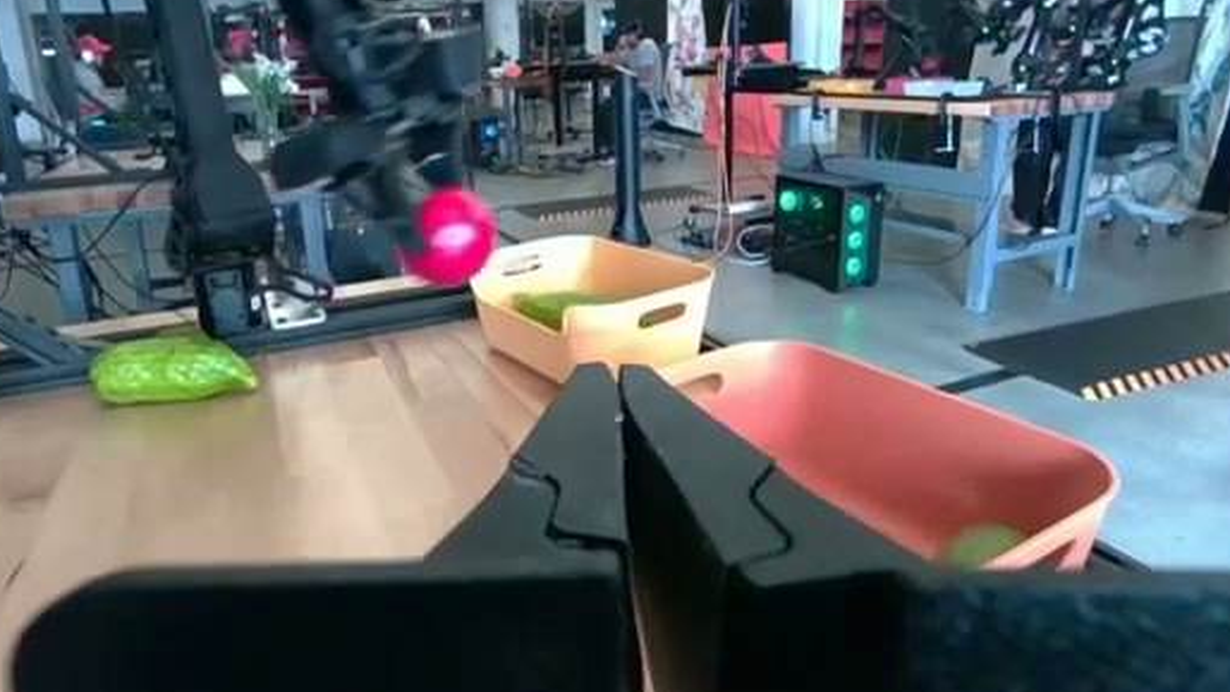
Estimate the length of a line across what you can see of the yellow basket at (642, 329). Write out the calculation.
Actual size ≈ 19.5 cm
Edges: (477, 310), (707, 310)
Size in pixels = 707 - 477 = 230 px
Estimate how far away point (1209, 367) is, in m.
2.708
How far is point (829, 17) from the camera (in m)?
4.260
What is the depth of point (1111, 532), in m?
1.852
